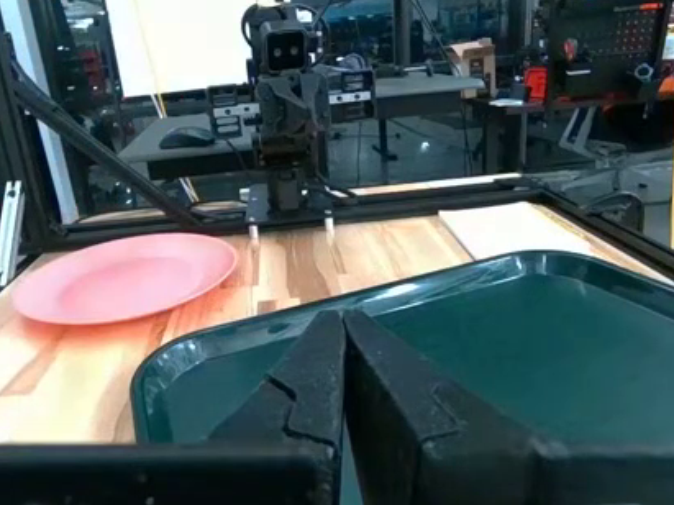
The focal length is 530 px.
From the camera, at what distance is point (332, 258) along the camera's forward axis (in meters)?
0.646

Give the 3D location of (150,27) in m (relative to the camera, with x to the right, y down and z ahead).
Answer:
(-1.005, -1.212, 2.746)

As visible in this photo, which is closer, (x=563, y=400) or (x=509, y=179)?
(x=563, y=400)

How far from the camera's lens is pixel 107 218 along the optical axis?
81.3 cm

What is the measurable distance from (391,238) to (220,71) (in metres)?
2.432

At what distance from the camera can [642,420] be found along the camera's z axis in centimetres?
36.2

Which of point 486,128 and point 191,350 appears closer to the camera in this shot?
point 191,350

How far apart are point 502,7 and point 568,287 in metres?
3.263

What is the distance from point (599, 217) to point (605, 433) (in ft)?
1.229

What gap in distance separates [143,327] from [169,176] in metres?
0.612

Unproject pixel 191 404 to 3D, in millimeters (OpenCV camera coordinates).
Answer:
(-111, 115, 397)

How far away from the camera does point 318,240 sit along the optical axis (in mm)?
707

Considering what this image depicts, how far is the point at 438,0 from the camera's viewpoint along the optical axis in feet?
10.783

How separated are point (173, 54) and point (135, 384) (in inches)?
109.20

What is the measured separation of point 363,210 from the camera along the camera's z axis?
0.772 metres

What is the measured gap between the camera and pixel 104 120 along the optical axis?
3317mm

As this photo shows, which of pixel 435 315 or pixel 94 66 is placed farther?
pixel 94 66

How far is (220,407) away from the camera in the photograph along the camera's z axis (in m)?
0.392

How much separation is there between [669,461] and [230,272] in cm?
60.2

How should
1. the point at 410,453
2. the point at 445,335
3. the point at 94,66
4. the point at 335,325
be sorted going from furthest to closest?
the point at 94,66
the point at 445,335
the point at 335,325
the point at 410,453

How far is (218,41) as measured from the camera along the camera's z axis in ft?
9.058

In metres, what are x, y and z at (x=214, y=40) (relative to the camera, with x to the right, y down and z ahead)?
(-0.657, -1.133, 2.757)

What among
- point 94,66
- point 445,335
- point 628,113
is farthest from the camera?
point 94,66
